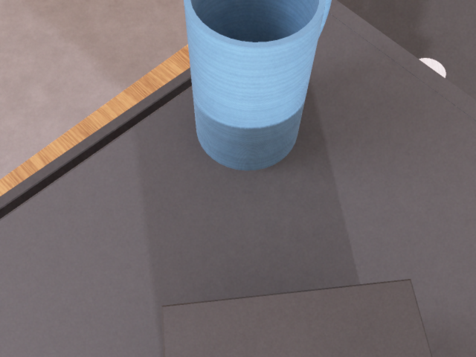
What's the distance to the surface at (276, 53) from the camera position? 22.6 centimetres
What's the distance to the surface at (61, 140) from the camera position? 68.5 centimetres
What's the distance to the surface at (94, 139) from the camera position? 51.6 centimetres
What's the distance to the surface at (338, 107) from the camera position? 33.9 centimetres
